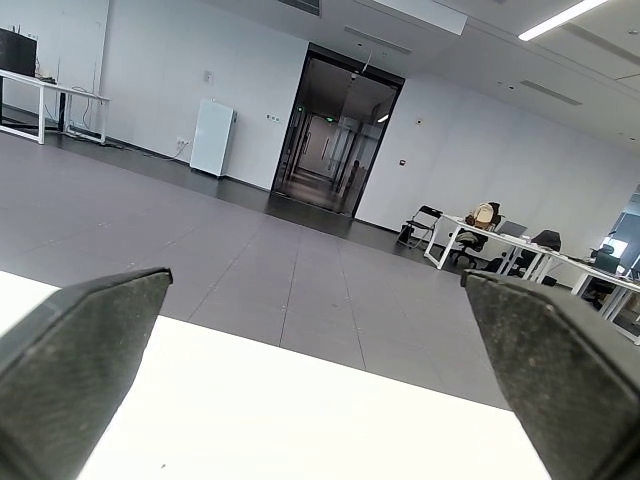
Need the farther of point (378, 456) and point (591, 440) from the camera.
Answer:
Point (378, 456) is the farther one.
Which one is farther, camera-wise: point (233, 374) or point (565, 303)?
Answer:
It would be point (233, 374).
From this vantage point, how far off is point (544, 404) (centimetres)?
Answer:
The depth is 6.4 centimetres.
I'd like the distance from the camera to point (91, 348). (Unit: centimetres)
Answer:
6.3 centimetres from the camera.
